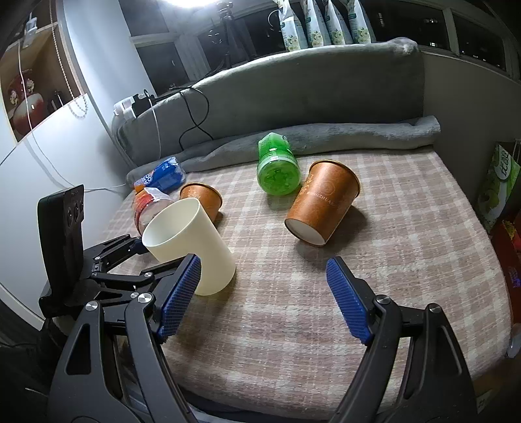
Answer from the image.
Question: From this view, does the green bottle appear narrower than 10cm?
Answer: Yep.

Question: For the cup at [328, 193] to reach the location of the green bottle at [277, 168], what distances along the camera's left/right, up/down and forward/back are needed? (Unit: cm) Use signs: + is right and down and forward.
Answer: [-5, -4, 7]

